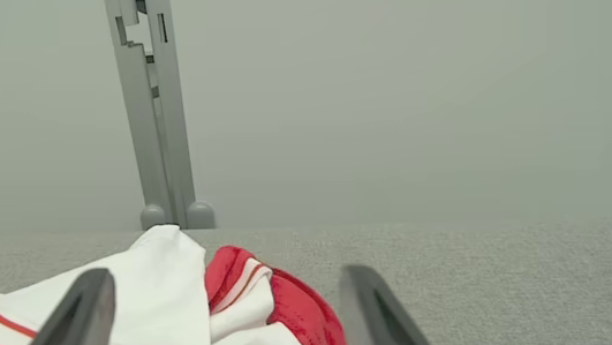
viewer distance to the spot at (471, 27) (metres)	0.729
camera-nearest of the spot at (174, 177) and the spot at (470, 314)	spot at (470, 314)
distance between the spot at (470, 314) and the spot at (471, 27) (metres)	0.464
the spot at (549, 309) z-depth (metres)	0.355
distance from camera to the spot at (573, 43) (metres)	0.741
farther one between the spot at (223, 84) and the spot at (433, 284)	spot at (223, 84)
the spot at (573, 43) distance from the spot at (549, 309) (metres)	0.477
